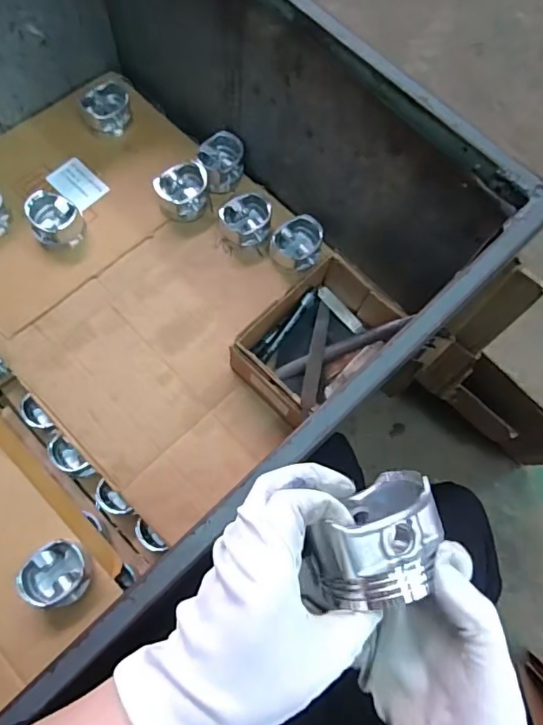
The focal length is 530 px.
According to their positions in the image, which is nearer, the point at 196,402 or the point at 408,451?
the point at 196,402

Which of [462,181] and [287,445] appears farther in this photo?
[462,181]

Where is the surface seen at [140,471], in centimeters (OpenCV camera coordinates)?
(-17.7, 14.7, 69.4)

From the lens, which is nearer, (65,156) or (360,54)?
(360,54)

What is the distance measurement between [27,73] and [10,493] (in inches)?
25.16

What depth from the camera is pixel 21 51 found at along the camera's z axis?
0.796 m

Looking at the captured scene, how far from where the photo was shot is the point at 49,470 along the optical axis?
71.0cm

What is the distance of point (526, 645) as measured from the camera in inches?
38.52

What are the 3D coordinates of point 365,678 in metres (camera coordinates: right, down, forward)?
(0.055, 0.186, 0.301)

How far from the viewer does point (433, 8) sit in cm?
164.2

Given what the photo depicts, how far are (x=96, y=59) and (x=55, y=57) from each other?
0.078 meters

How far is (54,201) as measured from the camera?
0.780m

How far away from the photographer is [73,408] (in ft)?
2.346

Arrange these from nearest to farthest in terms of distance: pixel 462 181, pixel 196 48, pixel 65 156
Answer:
1. pixel 462 181
2. pixel 196 48
3. pixel 65 156

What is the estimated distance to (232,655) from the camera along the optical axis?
0.226 meters

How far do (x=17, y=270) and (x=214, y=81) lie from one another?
400mm

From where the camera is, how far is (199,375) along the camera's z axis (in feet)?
2.438

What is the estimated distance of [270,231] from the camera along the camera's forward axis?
815 mm

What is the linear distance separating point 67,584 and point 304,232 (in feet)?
1.906

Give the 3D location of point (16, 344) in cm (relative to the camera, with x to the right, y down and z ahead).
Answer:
(-36.5, -2.4, 74.3)

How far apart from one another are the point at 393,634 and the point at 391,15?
1.866 meters

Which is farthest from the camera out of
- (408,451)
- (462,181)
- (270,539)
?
(408,451)

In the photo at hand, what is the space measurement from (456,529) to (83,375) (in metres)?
0.529
